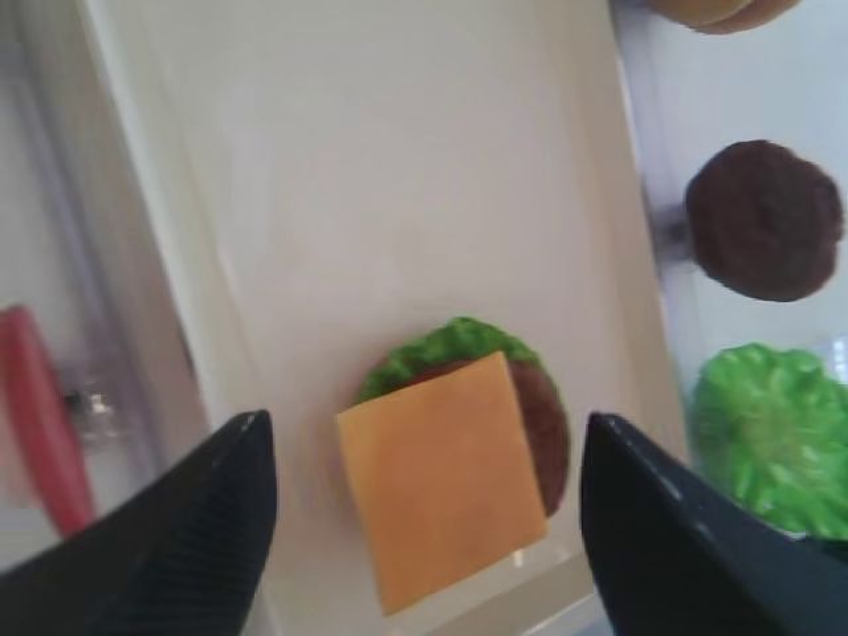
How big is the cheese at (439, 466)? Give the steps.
Actual size ≈ 8.6 cm
Endpoints: (418, 385), (468, 574)
Size in pixels = √((468 − 418)² + (574 − 385)²) = 196 px
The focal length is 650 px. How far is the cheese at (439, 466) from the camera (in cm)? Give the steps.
Depth = focal length × actual size ÷ size in pixels = 650 × 8.6 ÷ 196 = 28.5 cm
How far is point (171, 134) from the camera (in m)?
0.271
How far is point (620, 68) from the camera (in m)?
0.362
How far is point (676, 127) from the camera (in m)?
0.389
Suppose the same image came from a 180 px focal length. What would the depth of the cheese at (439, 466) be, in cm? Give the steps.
Depth = focal length × actual size ÷ size in pixels = 180 × 8.6 ÷ 196 = 7.9 cm
